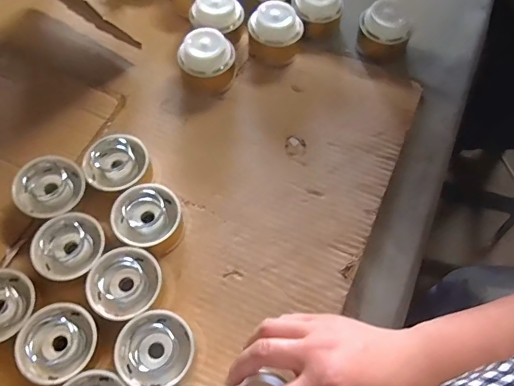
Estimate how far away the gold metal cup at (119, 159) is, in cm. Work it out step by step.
Edge pixels: (81, 164), (150, 164)
Physical size ≈ 7.2 cm
Size in pixels = 150 − 81 = 69 px
Focal length ≈ 420 px
Distance from the camera = focal length × physical size ÷ size in pixels = 420 × 7.2 ÷ 69 = 43.8 cm
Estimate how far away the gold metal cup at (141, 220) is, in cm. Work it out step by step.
Edge pixels: (157, 183), (157, 257)
Physical size ≈ 7.4 cm
Size in pixels = 257 − 183 = 74 px
Distance from the camera = focal length × physical size ÷ size in pixels = 420 × 7.4 ÷ 74 = 42.0 cm
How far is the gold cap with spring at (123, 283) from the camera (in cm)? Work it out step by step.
Edge pixels: (85, 283), (162, 283)
Physical size ≈ 7.3 cm
Size in pixels = 162 − 85 = 77 px
Distance from the camera = focal length × physical size ÷ size in pixels = 420 × 7.3 ÷ 77 = 39.8 cm
